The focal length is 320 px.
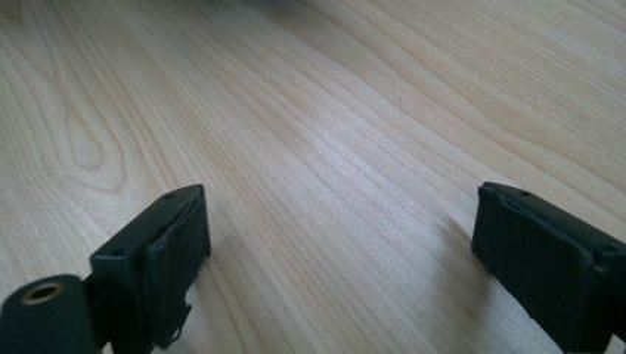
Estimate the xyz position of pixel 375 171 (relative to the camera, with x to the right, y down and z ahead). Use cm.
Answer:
(2.3, -0.2, 11.4)

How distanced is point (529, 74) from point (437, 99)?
45 mm

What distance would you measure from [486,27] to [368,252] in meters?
0.126

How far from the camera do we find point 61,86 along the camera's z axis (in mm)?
132

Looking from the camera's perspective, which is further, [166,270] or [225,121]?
[225,121]

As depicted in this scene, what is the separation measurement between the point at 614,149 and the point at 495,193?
0.080 meters

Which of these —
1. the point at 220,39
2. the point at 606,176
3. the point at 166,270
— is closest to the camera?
the point at 166,270

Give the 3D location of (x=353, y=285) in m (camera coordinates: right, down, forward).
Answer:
(0.012, 0.032, 0.095)

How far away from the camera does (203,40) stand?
14.5 cm

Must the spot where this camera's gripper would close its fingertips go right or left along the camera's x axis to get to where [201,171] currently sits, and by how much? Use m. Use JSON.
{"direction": "left", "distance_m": 0.048}

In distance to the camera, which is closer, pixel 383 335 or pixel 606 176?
pixel 383 335

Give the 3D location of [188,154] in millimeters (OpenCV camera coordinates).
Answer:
(-45, -9, 117)

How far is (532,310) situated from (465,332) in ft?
0.083

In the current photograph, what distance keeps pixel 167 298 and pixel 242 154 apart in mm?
62

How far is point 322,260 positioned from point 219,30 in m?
0.116

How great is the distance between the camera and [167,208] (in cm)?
7.3

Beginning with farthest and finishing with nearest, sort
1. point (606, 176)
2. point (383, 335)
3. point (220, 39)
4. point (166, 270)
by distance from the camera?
point (220, 39)
point (606, 176)
point (383, 335)
point (166, 270)

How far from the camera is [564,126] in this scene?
12.4 centimetres

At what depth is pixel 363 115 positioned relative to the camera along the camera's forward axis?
0.125 m

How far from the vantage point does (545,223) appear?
67mm

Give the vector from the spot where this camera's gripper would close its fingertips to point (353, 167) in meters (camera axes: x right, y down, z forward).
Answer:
(0.006, -0.012, 0.002)

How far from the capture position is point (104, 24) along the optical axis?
0.491 ft

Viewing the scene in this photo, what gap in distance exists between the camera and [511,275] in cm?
7.6

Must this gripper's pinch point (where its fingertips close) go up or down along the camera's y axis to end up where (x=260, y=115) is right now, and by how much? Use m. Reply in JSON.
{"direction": "up", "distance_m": 0.032}

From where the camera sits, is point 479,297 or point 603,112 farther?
point 603,112

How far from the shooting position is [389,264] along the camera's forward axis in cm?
9.8

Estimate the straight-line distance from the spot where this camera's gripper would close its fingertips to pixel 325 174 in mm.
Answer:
10
